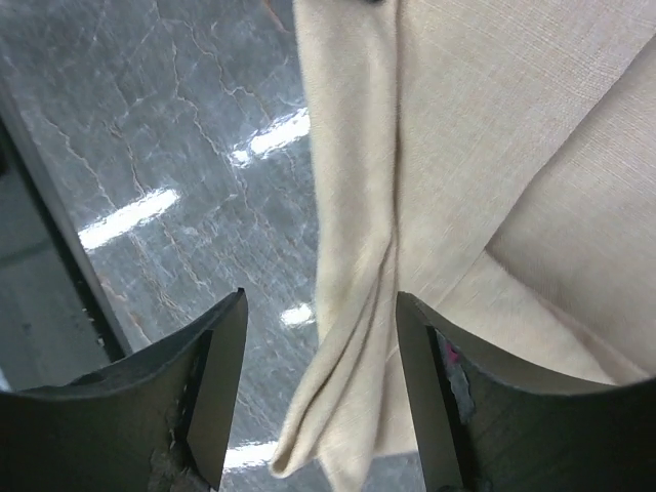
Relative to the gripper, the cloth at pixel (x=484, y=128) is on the right.
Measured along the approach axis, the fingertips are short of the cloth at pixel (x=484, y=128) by 67 millimetres.
